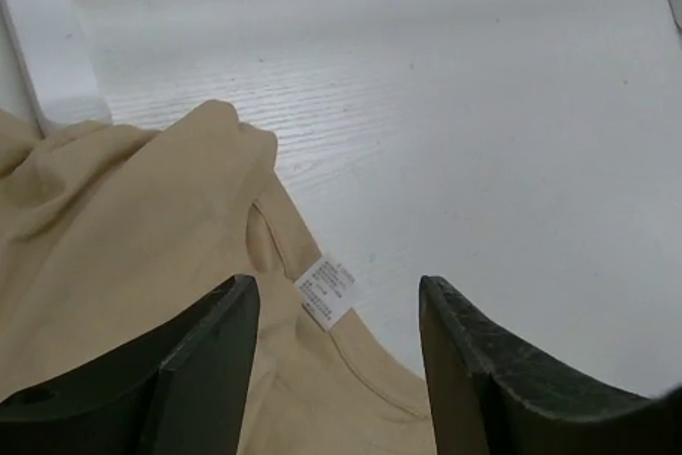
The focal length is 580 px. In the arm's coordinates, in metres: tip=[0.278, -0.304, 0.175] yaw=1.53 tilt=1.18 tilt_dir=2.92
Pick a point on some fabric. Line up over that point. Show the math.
Fabric: at (34, 252)
Spot straight below the gripper: (218, 329)
Gap right in the picture ≈ -0.083 m
Gap up in the picture ≈ 0.026 m
Picture right, in the arm's axes = (cos(yaw), sin(yaw)) = (cos(1.53), sin(1.53)) = (0.041, 0.999)
Picture up, in the arm's axes = (-sin(yaw), cos(yaw)) = (-0.999, 0.041)
Move = gap right × picture right + gap up × picture up = -0.083 × (0.041, 0.999) + 0.026 × (-0.999, 0.041) = (-0.029, -0.082) m
Goal = tip + move = (0.278, -0.304) + (-0.029, -0.082) = (0.249, -0.386) m
Distance to move = √((-0.029)² + (-0.082)²) = 0.087 m
Already lined up (within 0.02 m)? 0.087 ≥ 0.02, so no
